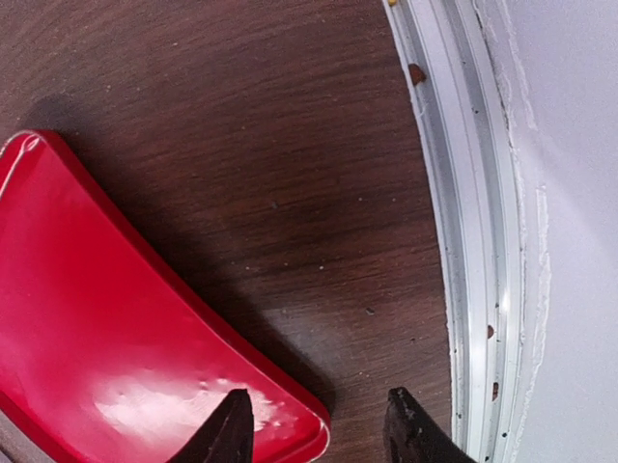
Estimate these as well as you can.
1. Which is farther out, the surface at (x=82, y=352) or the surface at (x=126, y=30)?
surface at (x=82, y=352)
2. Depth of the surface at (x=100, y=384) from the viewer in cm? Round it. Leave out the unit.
12
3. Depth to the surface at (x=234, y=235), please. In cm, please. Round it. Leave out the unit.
11
